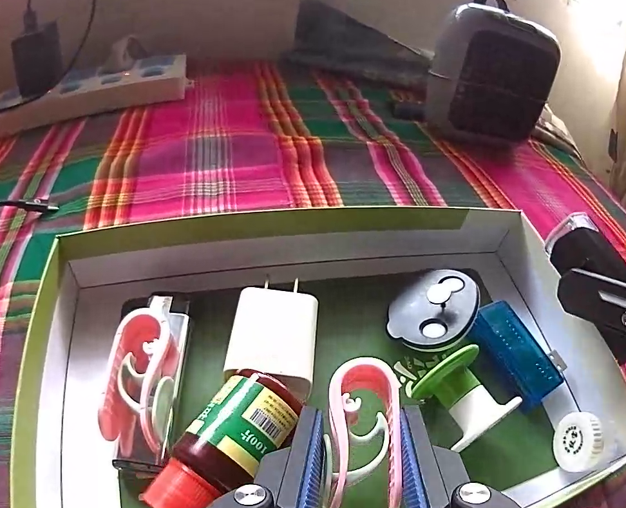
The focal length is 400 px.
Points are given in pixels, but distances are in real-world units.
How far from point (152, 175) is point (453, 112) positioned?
0.806ft

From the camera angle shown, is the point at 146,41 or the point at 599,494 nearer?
the point at 599,494

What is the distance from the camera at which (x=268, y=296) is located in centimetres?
15.8

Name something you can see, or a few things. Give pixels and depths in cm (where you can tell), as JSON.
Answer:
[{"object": "pink clip", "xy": [360, 432]}, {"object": "box", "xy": [42, 329], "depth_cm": 12.7}]

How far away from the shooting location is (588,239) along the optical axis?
138mm

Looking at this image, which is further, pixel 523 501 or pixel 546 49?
pixel 546 49

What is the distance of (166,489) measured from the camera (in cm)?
9.2

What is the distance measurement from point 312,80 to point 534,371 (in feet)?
1.202

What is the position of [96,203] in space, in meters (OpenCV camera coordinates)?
(-0.135, -0.036, 0.221)

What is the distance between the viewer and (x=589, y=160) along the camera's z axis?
47.8 centimetres

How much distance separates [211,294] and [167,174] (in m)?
0.109

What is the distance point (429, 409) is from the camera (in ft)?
0.493

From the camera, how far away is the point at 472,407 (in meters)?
0.126

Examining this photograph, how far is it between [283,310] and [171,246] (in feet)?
0.198

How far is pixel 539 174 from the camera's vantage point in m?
0.335

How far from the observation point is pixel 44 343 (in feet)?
0.419

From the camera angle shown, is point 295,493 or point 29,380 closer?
point 295,493

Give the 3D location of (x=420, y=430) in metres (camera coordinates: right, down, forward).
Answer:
(0.028, 0.047, 0.095)
